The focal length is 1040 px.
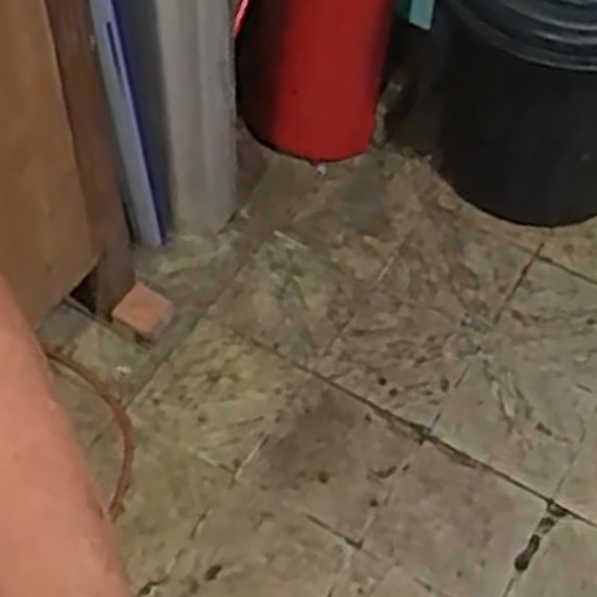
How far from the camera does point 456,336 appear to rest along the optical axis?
1.721 meters

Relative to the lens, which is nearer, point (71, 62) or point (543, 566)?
point (71, 62)

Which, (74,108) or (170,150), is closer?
(74,108)

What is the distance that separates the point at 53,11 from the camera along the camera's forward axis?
119.1cm

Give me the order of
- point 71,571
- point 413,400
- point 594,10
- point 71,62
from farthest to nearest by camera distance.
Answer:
point 413,400, point 594,10, point 71,62, point 71,571

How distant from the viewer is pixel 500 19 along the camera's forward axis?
1.468 m

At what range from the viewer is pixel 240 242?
181.7cm

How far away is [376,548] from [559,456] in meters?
0.327

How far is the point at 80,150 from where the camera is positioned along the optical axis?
1364 mm

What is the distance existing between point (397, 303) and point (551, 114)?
0.406m

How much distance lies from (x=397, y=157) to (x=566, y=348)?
0.497 meters

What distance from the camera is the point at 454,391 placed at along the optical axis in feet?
5.463

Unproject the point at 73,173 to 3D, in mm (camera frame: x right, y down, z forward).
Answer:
(-291, -163, 1355)

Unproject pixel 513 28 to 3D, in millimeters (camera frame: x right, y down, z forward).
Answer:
(310, -390, 1465)

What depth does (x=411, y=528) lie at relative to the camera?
1513mm

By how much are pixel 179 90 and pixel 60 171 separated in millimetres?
333

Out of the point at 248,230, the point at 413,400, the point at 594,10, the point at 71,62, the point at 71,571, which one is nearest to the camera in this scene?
the point at 71,571

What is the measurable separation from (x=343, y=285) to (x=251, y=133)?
39.1cm

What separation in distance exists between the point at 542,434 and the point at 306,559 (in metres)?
0.419

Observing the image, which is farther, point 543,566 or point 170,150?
point 170,150

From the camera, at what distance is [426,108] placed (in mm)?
1797

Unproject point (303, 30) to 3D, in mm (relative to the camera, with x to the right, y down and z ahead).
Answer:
(10, -492, 1880)

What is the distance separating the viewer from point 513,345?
1713mm
